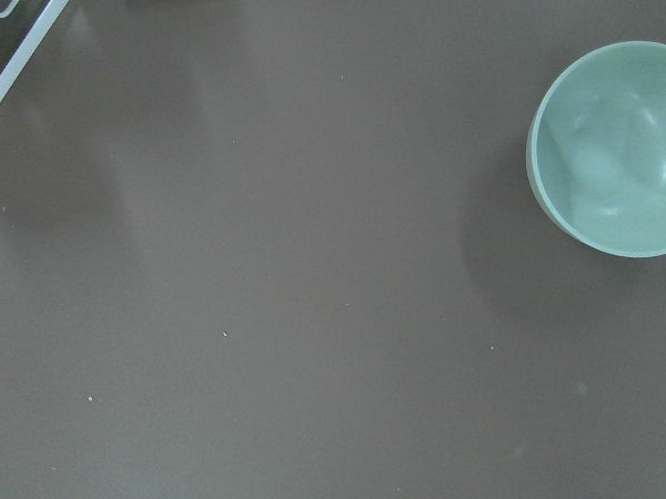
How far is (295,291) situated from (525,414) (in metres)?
0.188

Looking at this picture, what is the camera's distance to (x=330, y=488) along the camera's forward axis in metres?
0.371

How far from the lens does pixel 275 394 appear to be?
14.59 inches

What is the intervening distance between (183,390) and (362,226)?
0.573 ft

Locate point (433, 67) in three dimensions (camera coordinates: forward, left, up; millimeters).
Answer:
(372, -72, 131)

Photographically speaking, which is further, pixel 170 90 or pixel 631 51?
pixel 170 90

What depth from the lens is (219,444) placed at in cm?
37.0

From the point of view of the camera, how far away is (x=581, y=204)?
1.219 feet

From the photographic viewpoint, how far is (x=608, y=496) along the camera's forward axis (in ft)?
1.222

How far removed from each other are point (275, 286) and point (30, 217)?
183mm

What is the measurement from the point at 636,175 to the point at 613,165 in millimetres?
17

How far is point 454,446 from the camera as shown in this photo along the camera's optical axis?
37.2 cm

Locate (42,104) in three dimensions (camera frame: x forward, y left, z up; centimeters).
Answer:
(36.9, 20.8, 10.4)

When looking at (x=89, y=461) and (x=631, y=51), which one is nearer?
(x=631, y=51)

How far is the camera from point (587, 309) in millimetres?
374

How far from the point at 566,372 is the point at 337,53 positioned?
0.282m

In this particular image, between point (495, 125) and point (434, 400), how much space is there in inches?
8.00

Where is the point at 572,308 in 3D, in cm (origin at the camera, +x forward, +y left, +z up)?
(37.4, -17.3, -4.3)

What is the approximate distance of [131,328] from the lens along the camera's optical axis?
14.56 inches

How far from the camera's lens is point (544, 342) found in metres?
0.373

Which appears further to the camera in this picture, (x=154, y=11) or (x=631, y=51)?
(x=154, y=11)
